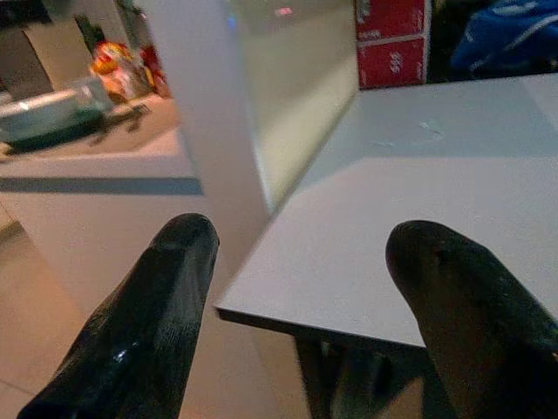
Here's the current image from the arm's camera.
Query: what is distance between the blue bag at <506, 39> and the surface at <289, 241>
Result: Just about 0.68 m.
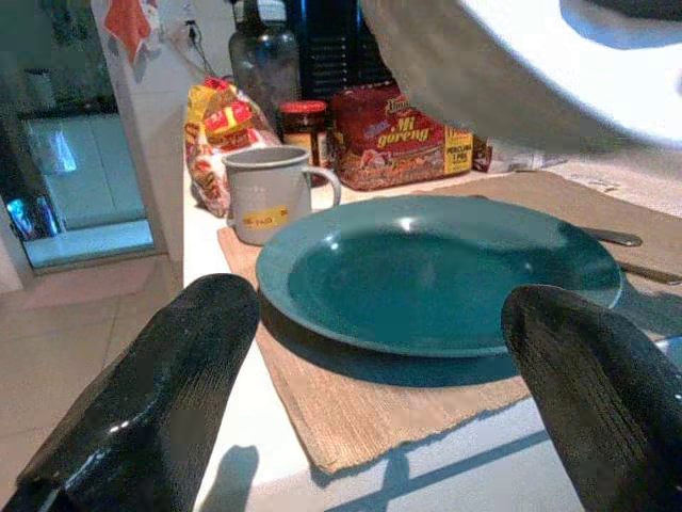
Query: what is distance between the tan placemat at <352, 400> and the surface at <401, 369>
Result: Just about 0.03 m.
